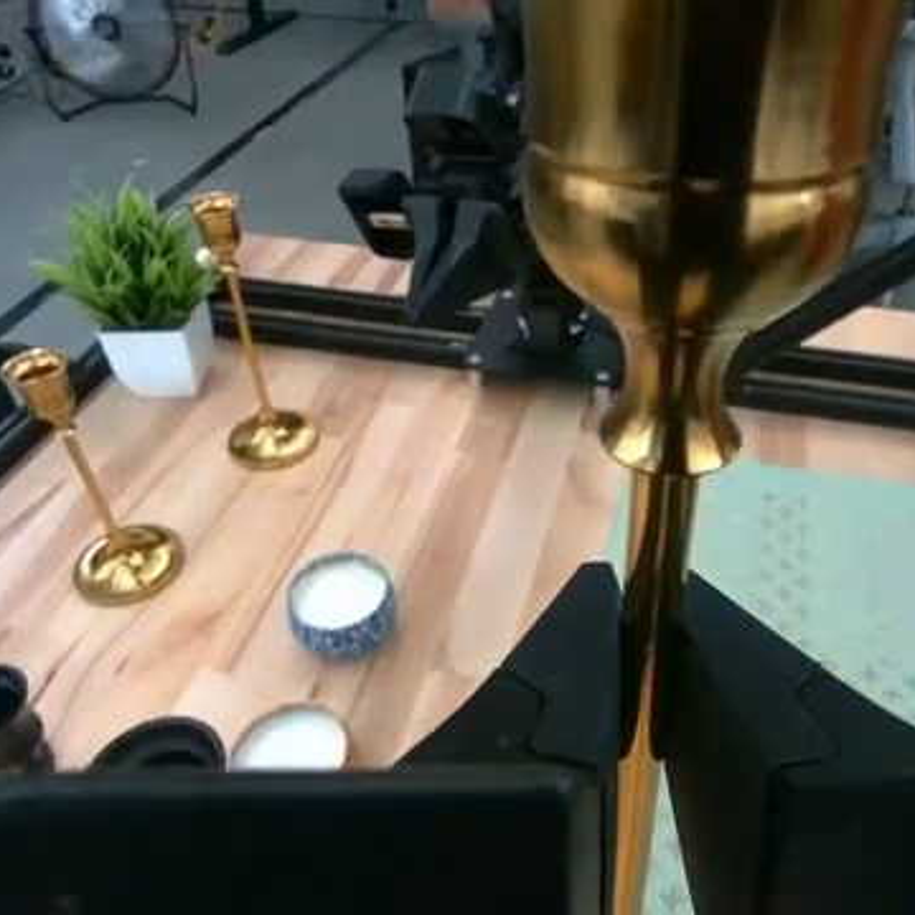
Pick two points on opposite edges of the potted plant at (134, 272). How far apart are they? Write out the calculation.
Physical size ≈ 15.5 cm
Endpoints: (81, 202), (205, 367)
Size in pixels = √((205 - 81)² + (367 - 202)²) = 206 px
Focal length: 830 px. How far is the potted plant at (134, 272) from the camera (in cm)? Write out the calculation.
Depth = focal length · physical size / size in pixels = 830 · 15.5 / 206 = 62.5 cm
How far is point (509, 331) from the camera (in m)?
0.72
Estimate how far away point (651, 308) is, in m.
0.08
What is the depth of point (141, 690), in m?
0.49
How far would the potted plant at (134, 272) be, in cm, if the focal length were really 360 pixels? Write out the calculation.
Depth = focal length · physical size / size in pixels = 360 · 15.5 / 206 = 27.1 cm
